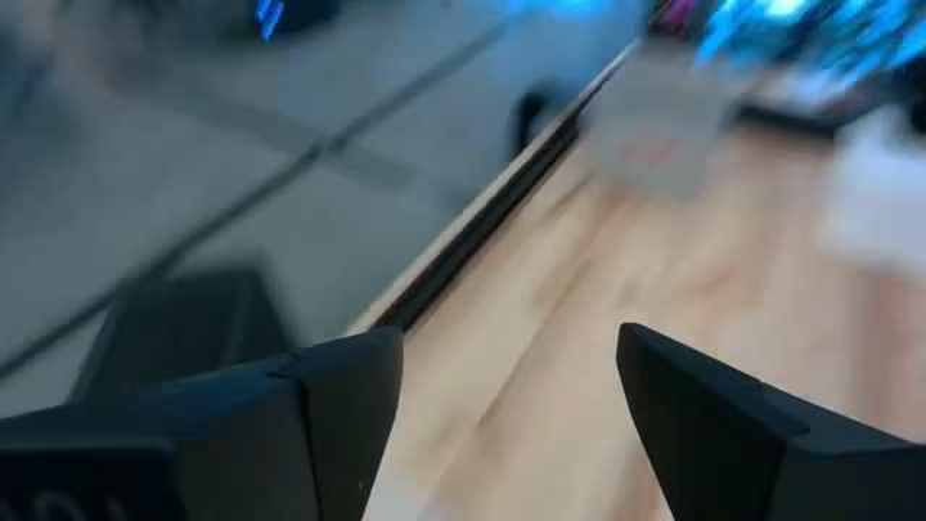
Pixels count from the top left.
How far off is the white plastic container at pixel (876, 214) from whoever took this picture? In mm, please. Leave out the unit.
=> 487
